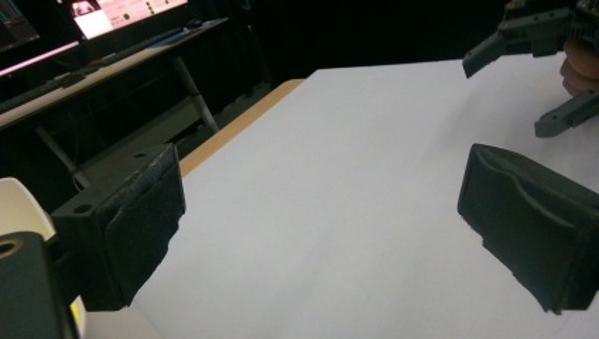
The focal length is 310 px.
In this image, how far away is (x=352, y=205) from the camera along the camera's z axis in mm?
311

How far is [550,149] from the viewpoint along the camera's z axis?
0.295 metres

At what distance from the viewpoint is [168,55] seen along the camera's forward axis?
3.845 ft

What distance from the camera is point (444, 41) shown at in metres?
0.867

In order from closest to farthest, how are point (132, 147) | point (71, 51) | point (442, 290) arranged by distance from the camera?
point (442, 290), point (71, 51), point (132, 147)

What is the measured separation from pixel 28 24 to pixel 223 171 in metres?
1.409

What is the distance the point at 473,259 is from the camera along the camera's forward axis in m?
0.227

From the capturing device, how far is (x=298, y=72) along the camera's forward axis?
143.0 cm

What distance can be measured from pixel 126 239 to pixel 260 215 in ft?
0.892

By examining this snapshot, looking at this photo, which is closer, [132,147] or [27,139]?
[27,139]

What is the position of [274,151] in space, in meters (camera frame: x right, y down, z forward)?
(-0.034, -0.025, 0.445)

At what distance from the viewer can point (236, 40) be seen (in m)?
2.371

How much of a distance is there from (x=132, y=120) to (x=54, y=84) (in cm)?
46.2

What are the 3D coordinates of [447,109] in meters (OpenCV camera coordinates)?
(0.198, -0.079, 0.404)

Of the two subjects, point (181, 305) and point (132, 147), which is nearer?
point (181, 305)

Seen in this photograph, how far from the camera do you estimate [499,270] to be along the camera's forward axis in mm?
214

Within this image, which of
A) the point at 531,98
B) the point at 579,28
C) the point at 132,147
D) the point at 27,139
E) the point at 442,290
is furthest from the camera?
the point at 132,147

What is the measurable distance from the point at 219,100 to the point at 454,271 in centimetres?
236.7

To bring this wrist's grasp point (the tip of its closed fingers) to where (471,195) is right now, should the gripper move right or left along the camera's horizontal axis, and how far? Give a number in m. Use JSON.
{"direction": "right", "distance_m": 0.039}

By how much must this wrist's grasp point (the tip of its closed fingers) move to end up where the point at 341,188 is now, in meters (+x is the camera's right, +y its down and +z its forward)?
(0.036, 0.015, 0.224)

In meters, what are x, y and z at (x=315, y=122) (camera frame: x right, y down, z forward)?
(0.028, -0.074, 0.484)

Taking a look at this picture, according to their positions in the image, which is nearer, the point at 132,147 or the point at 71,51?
the point at 71,51

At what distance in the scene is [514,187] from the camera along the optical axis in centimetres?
7.2

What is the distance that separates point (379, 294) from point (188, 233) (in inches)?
8.79

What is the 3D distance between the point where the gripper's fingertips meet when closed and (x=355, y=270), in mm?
160

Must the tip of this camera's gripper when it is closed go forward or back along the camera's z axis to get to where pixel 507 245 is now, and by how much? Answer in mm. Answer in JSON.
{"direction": "back", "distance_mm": 36}

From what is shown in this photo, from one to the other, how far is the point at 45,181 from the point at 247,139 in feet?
4.353
